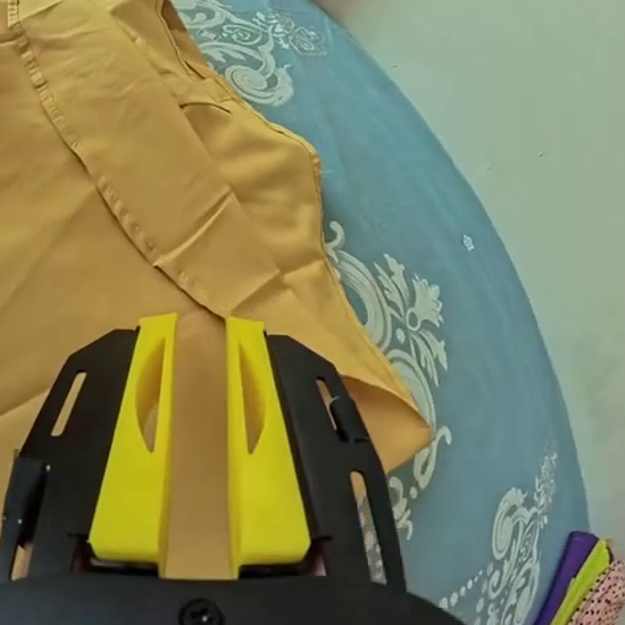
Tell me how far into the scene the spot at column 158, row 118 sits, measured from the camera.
About 0.228 m.

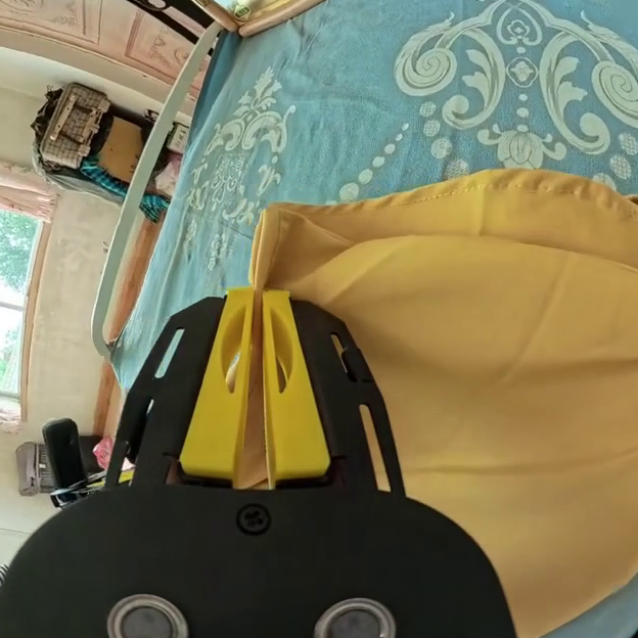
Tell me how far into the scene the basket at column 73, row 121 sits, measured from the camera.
About 0.964 m.

